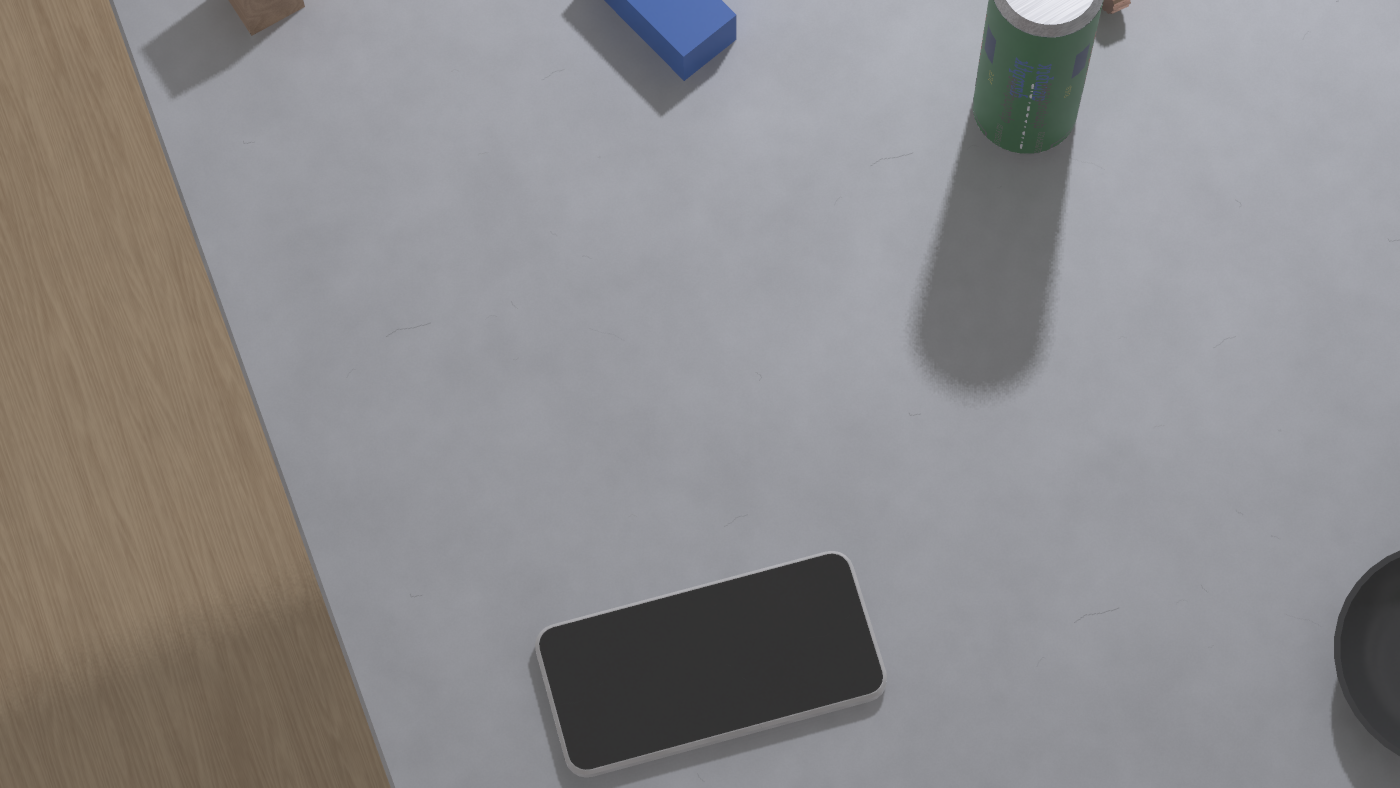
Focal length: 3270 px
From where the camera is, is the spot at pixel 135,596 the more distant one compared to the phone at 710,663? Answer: yep
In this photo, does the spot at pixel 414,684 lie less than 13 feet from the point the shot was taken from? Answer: yep
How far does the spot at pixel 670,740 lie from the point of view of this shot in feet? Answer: approx. 5.0 feet
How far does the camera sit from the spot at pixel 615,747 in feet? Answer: approx. 5.0 feet
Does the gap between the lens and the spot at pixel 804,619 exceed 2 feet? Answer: yep
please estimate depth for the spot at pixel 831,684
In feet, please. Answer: approx. 5.0 feet
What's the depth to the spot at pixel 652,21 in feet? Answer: approx. 5.4 feet
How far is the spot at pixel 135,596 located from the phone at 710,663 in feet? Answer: approx. 3.1 feet
